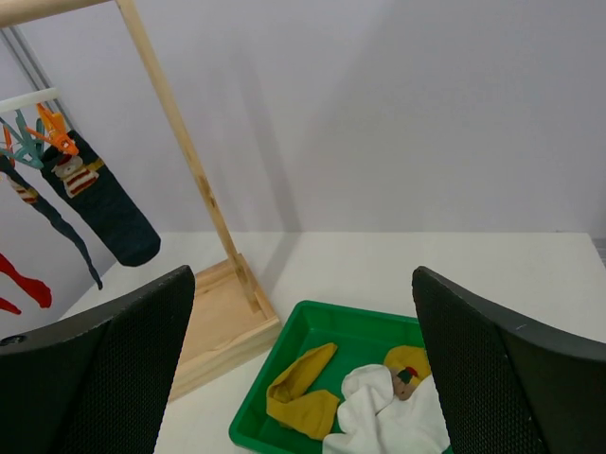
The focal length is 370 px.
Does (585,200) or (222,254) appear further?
(222,254)

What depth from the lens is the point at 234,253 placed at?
2.100ft

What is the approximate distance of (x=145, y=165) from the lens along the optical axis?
0.950m

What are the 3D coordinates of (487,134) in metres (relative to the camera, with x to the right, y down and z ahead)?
(0.321, -0.169, 0.656)

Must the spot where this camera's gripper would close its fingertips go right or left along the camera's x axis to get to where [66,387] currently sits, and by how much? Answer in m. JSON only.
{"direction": "left", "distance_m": 0.045}

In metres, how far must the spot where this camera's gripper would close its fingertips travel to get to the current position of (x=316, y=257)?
0.663

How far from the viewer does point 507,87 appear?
1.970 ft

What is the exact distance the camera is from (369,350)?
1.924 feet

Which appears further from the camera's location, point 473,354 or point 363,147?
point 363,147

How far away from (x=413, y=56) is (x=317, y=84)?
0.175 meters

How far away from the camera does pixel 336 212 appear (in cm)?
85.7

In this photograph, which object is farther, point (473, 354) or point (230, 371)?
point (230, 371)

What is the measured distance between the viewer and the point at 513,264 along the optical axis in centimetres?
66.9

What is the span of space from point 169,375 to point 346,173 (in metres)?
0.698

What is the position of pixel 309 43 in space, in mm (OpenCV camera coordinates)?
(3, -327, 645)

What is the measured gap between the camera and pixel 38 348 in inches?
2.63

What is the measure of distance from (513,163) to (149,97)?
764 millimetres

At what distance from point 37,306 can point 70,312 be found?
0.077 metres

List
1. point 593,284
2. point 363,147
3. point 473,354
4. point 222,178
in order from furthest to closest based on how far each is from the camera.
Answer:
point 222,178
point 363,147
point 593,284
point 473,354

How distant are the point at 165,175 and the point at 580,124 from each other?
888 millimetres

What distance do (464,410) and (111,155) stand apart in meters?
1.056

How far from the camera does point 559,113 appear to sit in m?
0.602

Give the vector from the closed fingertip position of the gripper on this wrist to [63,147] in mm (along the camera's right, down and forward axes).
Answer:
(-304, -120, 310)

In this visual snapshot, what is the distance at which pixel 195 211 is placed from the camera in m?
0.997

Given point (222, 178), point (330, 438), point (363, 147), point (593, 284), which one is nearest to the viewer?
point (330, 438)

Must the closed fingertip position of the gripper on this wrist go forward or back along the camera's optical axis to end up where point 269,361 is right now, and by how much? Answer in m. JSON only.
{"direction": "forward", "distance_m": 0.398}

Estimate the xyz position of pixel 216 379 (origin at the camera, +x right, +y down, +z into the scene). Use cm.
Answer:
(-15.1, 25.0, 61.3)
